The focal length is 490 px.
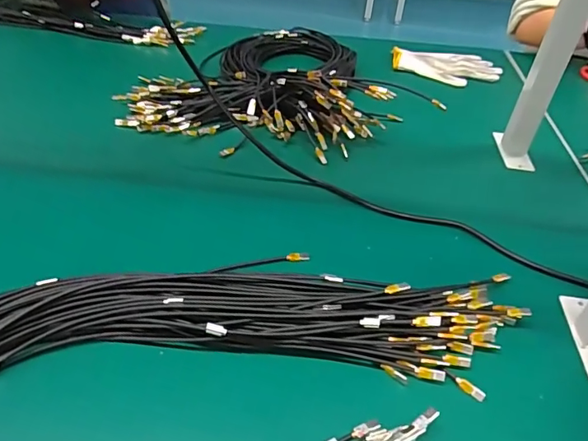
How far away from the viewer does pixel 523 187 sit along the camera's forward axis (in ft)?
2.132

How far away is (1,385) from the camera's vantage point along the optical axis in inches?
15.20

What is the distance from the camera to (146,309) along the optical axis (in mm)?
423

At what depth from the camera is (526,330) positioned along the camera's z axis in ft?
1.509

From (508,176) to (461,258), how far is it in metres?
0.201

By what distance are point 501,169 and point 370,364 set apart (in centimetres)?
39.2

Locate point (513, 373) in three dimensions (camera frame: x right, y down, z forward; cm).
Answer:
(18.9, 13.1, 42.1)

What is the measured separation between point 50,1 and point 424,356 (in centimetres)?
105.3

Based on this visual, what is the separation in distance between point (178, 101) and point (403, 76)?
16.47 inches

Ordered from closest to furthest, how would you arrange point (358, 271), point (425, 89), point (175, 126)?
point (358, 271) → point (175, 126) → point (425, 89)

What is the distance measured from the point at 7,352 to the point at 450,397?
1.171 ft

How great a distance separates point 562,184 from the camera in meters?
0.658

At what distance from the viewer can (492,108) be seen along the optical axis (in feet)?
2.720

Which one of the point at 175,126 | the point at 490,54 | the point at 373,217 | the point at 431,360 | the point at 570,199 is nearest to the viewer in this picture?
the point at 431,360

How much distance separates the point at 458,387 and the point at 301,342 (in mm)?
134

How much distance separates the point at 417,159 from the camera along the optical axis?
2.249 feet

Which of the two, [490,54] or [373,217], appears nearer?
[373,217]

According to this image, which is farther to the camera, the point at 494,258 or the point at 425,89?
the point at 425,89

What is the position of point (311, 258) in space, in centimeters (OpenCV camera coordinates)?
(1.9, 4.1, 52.1)

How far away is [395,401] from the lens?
400mm

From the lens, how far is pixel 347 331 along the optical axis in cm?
41.3

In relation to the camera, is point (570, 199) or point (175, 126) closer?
point (570, 199)

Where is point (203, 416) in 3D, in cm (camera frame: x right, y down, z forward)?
(-8.4, 18.4, 45.9)
